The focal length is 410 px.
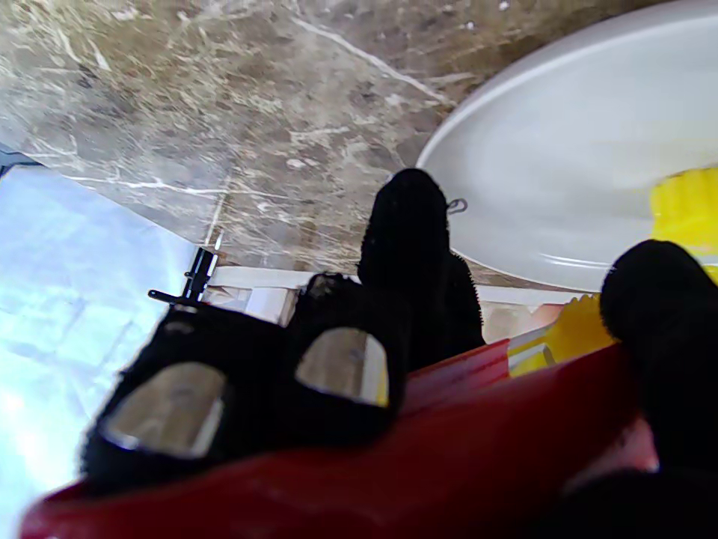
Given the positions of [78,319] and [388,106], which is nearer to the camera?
[388,106]

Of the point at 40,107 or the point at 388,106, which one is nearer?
the point at 388,106

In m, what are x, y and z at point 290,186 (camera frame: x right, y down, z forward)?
(-0.058, -0.072, 0.359)

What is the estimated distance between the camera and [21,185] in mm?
1863

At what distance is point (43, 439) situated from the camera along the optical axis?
1727 millimetres

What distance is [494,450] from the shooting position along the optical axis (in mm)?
62

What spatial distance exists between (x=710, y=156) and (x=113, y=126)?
40.2 cm

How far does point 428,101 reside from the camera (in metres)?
0.216

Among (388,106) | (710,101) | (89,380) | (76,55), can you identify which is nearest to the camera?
(710,101)

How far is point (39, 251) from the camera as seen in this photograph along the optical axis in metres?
1.820

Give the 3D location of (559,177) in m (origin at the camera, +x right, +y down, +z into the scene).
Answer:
(0.120, -0.055, 0.235)

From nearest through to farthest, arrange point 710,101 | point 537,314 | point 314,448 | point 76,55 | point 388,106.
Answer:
point 314,448 → point 710,101 → point 388,106 → point 76,55 → point 537,314

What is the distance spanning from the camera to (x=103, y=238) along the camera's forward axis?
5.949 feet

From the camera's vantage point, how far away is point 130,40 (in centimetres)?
23.4

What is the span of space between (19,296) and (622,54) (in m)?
2.252

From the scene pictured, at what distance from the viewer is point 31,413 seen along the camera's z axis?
68.38 inches

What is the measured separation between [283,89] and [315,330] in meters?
0.208

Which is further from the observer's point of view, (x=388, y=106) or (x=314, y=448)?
(x=388, y=106)

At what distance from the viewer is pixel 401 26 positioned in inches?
6.95

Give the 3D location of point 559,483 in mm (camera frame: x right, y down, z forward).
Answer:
(31, 33, 62)

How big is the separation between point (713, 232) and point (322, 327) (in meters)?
0.227

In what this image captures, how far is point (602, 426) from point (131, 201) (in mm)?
547

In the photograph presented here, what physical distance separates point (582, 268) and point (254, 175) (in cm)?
27.8
